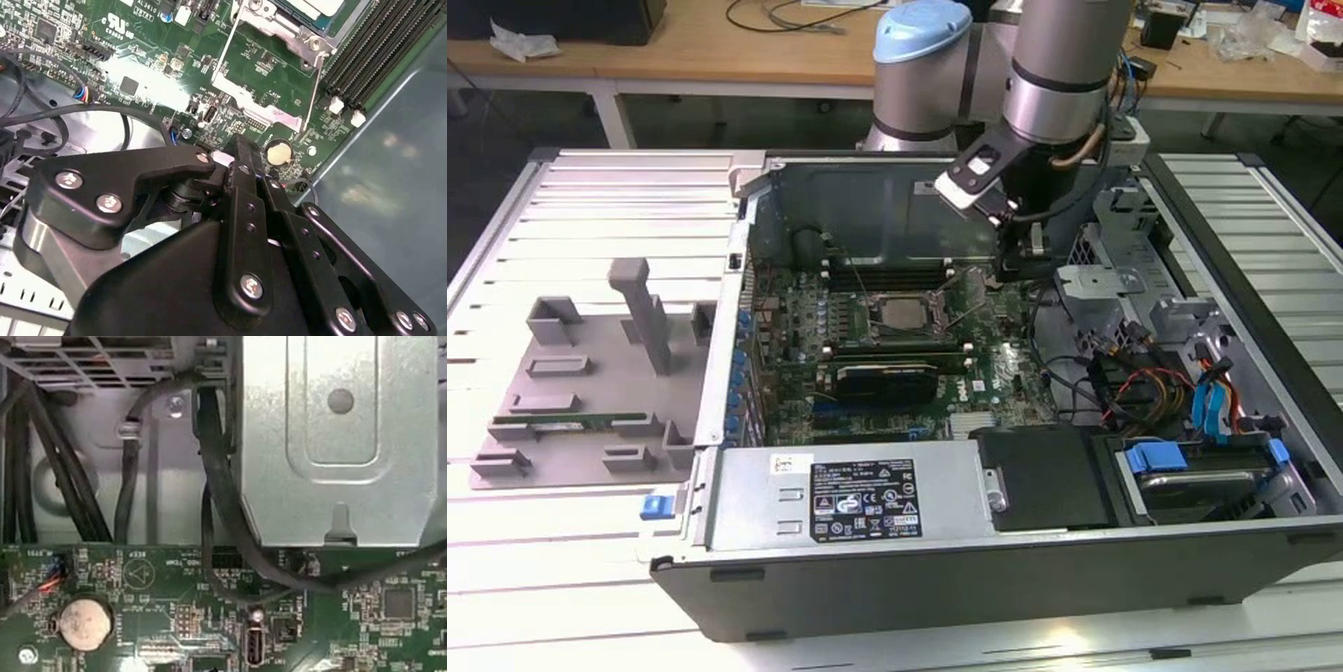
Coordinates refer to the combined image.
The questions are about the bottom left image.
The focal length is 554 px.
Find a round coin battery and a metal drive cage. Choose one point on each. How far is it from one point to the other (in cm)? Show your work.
Round coin battery: at (83, 622), depth ≈ 21.7 cm
Metal drive cage: at (338, 353), depth ≈ 13.8 cm
Gap across the image ≈ 11.7 cm
Depth gap = 21.7 - 13.8 = 7.9 cm
Total distance = sqrt(gap across the image^2 + depth gap^2) = sqrt(11.7^2 + 7.9^2) = 14.1 cm
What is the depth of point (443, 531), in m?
0.233
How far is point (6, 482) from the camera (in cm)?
23.7
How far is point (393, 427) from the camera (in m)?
0.137
